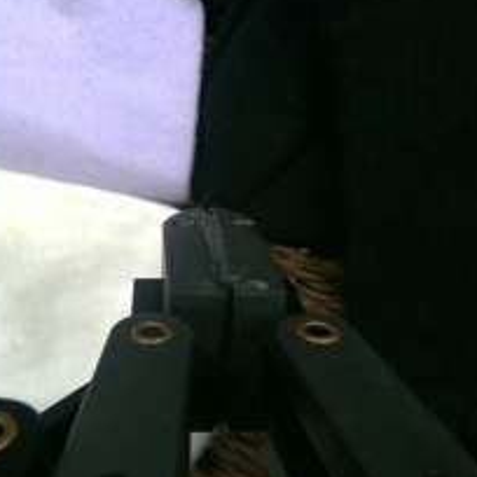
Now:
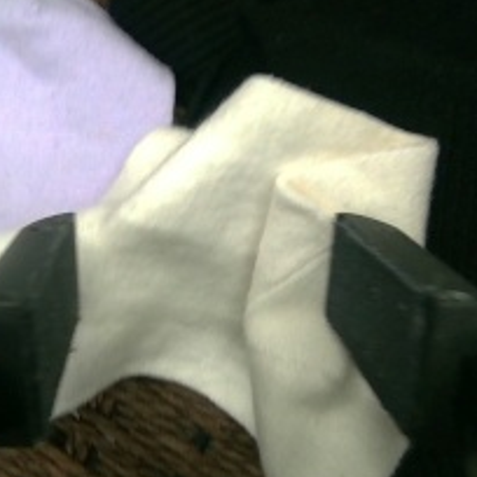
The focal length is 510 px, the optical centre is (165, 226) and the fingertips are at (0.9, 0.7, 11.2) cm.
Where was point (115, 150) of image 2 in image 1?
[145, 84]
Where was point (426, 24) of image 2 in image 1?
out of view
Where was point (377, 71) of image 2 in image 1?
out of view
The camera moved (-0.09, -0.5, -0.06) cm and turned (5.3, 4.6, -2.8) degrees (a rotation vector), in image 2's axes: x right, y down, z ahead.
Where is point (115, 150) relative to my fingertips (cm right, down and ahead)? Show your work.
Same point in image 1: (145, 84)
Lens distortion: small
With the camera's turn undone = (145, 84) rotated by (-5.3, -4.6, 2.8) degrees = (110, 131)
Disparity in y = 131 − 150 = -19 px
Pixels from centre = 131 − 226 = -95 px
Depth = (focal length × move down − pixels from centre × move ahead) ÷ disparity = (510 × (-0.5) − (-95) × (-0.06)) ÷ (-19) = (-255 − 5.7) ÷ (-19) = -260.7 ÷ (-19) = 13.7 cm
Right of the camera = (x − centre x) × depth ÷ focal length = (115 − 165) × 13.7 ÷ 510 = -1.3 cm
Down from the camera = (y − centre y) × depth ÷ focal length = (150 − 226) × 13.7 ÷ 510 = -2.0 cm
From the fingertips = (right, down, depth) − fingertips = (-1.3, -2.0, 13.7) − (0.9, 0.7, 11.2) = (-2.2, -2.7, 2.5) cm
Would closing now pinch that exact spot? no
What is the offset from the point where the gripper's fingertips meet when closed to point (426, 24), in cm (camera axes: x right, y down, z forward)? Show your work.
Same point in image 1: out of view, so can't triangulate
Estimated depth ≈ 12.1 cm
Right of the camera = (x − centre x) × depth ÷ focal length = (426 − 165) × 12.1 ÷ 510 = 6.2 cm
Down from the camera = (y − centre y) × depth ÷ focal length = (24 − 226) × 12.1 ÷ 510 = -4.8 cm
From the fingertips = (right, down, depth) − fingertips = (6.2, -4.8, 12.1) − (0.9, 0.7, 11.2) = (5.3, -5.5, 0.9) cm
Would closing now pinch that exact spot? no
